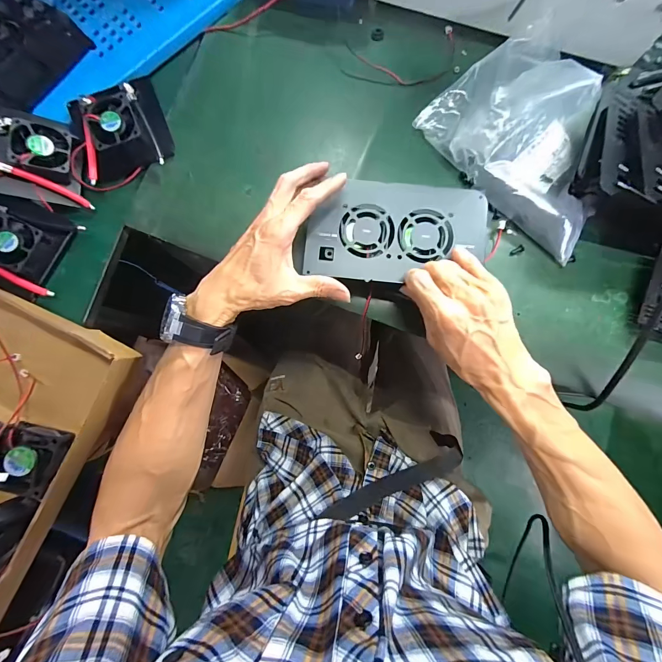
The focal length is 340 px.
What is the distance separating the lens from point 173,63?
0.409 meters

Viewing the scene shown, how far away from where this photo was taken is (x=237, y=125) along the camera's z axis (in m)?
0.402

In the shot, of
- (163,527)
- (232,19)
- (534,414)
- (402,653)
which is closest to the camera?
(402,653)

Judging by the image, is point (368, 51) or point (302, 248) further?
point (368, 51)

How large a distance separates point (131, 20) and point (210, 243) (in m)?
0.302

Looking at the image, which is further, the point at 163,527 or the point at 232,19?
the point at 232,19

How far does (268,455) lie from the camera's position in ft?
1.632

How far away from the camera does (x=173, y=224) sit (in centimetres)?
38.6

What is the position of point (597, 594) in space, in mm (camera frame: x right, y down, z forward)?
(222, 219, 283)

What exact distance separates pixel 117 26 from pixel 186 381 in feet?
1.460

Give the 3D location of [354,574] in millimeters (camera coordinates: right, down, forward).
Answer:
(19, 199, 280)

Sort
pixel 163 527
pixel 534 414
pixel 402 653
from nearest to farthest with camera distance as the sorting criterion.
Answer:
pixel 402 653 < pixel 534 414 < pixel 163 527

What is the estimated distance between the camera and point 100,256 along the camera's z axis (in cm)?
38.1

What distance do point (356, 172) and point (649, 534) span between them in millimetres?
462

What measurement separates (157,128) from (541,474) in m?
0.542

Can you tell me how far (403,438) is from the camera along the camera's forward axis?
52.2 cm

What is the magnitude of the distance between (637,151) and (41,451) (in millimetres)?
660

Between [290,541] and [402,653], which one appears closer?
[402,653]

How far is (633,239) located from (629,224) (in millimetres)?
17

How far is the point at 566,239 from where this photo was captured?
0.366 m

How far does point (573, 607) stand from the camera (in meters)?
0.280

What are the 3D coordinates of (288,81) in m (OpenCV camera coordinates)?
(-0.051, -0.301, 0.406)

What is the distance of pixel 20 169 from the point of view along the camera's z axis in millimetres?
353
